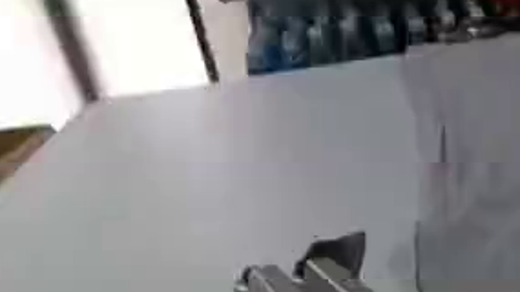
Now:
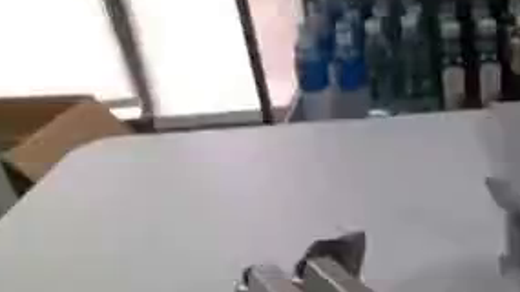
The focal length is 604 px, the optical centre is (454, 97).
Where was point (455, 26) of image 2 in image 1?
[388, 27]
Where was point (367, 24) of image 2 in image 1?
[310, 31]
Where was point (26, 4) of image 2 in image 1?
out of view
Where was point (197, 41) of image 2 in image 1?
[150, 65]
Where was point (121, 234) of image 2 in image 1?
[134, 145]
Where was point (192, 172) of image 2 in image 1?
[179, 109]
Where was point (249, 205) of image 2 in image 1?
[224, 121]
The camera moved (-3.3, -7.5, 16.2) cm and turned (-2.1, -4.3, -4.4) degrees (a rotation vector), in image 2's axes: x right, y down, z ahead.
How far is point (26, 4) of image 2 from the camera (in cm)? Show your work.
Match in image 1: out of view, so can't triangulate
Estimated depth ≈ 187.1 cm
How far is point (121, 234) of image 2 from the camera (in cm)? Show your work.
Match in image 1: (134, 145)
Lens distortion: small
Without the rotation = (134, 145) rotated by (2.1, 4.3, 4.4) degrees = (189, 99)
Disparity in y = 99 - 234 = -135 px
Pixels from centre = 99 - 97 = 2 px
Depth = (focal length * move down - pixels from centre * move ahead) / disparity = (604 * (-7.5) - 2 * 16.2) / (-135) = (-4530 - 32.4) / (-135) = -4562.4 / (-135) = 33.8 cm
